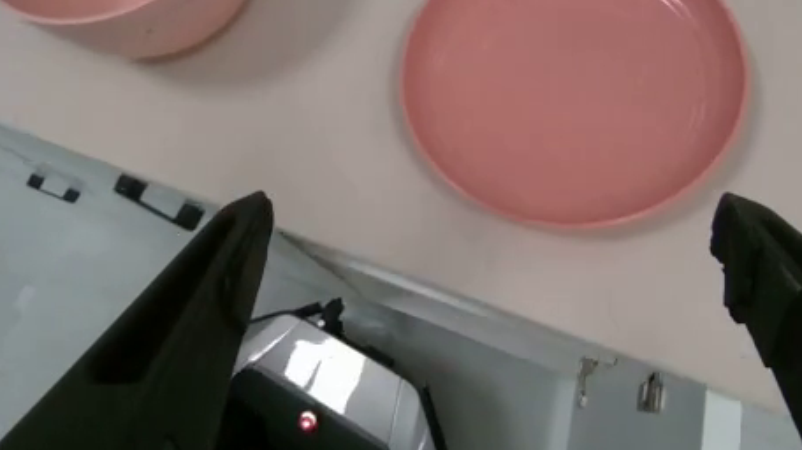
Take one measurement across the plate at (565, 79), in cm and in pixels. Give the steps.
True size ≈ 17.5 cm
Endpoints: (400, 79), (748, 79)
Size in pixels = 748 - 400 = 348 px
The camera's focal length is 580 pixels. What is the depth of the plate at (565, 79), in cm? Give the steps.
Depth = focal length * true size / size in pixels = 580 * 17.5 / 348 = 29.2 cm
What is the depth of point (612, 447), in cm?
50.1
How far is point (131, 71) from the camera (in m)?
0.349
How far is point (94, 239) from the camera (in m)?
1.204
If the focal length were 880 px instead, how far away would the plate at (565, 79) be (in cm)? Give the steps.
Depth = focal length * true size / size in pixels = 880 * 17.5 / 348 = 44.3 cm
